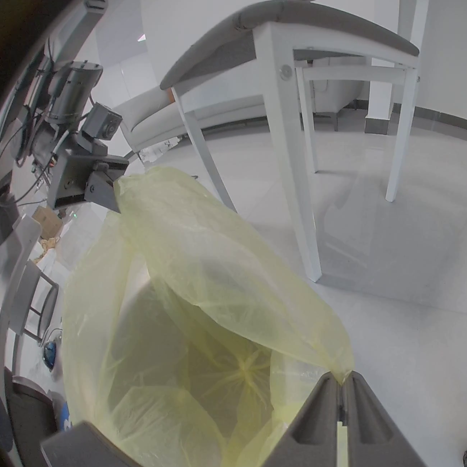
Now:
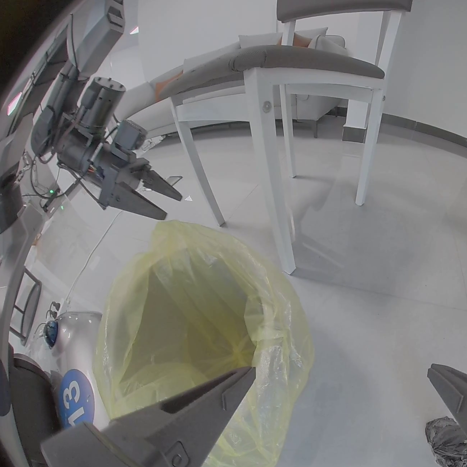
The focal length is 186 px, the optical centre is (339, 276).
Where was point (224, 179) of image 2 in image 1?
[241, 177]
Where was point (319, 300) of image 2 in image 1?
[350, 313]
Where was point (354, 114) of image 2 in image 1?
[377, 104]
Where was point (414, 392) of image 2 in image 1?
[455, 418]
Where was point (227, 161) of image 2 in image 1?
[243, 158]
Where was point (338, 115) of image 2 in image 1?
[358, 108]
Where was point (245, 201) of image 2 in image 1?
[262, 199]
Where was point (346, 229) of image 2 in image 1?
[376, 229]
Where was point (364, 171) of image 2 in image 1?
[396, 162]
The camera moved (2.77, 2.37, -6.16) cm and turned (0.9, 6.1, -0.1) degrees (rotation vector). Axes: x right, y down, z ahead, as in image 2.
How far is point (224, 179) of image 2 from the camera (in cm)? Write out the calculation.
In image 1: (241, 177)
Lens distortion: too large to triangulate
Depth by eye ≈ 71.9 cm
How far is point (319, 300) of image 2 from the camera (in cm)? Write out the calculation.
In image 1: (350, 313)
Lens distortion: small
Without the rotation = (350, 313) rotated by (-0.9, -6.1, 0.1) degrees = (330, 316)
Shift in y = 316 - 300 = 16 px
Pixels from centre = 316 - 276 = 40 px
Depth = (focal length · move down - pixels from centre · move ahead) / shift = (186 · 2.37 - 40 · (-6.16)) / 16 = (440.82 - (-246.4)) / 16 = 687.22 / 16 = 43.0 cm
